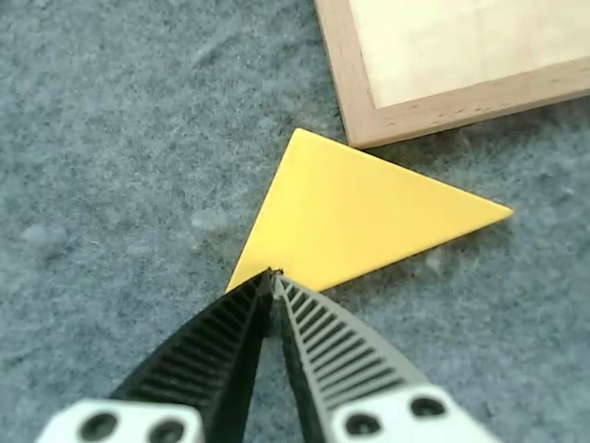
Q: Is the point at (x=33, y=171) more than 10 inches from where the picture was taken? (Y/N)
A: N
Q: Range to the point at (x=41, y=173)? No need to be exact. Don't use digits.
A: six inches
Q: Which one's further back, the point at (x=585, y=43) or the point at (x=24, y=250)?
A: the point at (x=24, y=250)
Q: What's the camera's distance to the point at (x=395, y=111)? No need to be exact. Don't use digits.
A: five inches
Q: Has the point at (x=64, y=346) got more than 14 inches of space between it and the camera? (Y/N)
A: N
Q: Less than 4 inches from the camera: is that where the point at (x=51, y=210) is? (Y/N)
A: N
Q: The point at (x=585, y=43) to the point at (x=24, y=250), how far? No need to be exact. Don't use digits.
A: seven inches
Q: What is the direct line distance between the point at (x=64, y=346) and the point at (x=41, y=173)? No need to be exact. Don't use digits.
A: two inches
